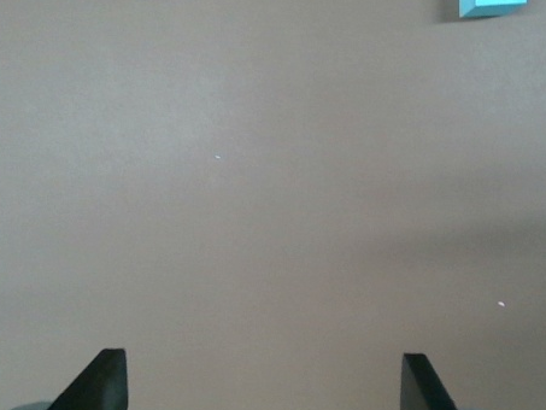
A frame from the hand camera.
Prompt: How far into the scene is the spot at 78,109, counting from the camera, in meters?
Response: 0.634 meters

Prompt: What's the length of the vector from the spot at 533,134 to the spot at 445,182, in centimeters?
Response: 13.0 centimeters

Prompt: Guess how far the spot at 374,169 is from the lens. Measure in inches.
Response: 24.3 inches

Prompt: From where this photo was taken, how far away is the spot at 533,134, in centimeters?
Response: 59.6 centimeters

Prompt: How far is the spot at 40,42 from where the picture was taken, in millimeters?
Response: 626 millimeters

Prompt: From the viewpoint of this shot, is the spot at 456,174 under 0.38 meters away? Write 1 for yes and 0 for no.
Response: 0

